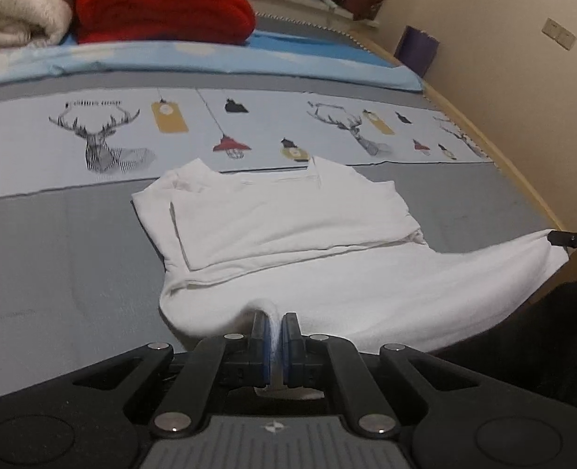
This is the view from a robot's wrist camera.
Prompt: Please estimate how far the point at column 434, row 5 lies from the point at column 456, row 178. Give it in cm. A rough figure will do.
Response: Around 132 cm, point to point.

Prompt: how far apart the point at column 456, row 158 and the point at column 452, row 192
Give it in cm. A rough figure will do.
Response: Around 25 cm.

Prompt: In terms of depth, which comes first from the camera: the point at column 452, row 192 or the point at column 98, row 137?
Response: The point at column 98, row 137, it seems.

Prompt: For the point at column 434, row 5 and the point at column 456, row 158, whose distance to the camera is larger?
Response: My answer is the point at column 434, row 5.

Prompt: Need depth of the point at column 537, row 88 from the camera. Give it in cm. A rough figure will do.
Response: It's 118 cm away.

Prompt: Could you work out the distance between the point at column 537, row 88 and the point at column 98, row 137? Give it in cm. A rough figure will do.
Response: It's about 170 cm.

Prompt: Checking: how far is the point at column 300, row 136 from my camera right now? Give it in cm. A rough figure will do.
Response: About 76 cm.

